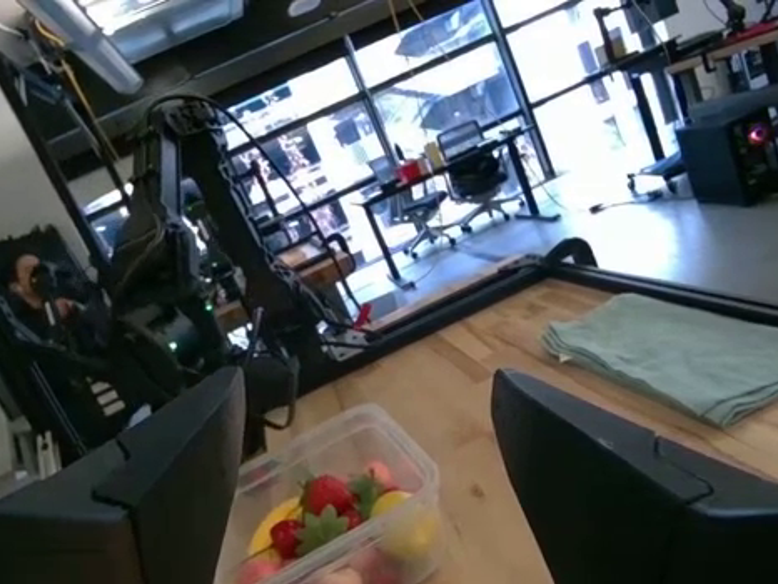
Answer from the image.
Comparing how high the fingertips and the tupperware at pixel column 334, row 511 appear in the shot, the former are higher.
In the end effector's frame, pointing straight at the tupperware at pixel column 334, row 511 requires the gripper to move down.
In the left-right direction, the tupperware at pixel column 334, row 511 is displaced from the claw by 1.0 cm left.
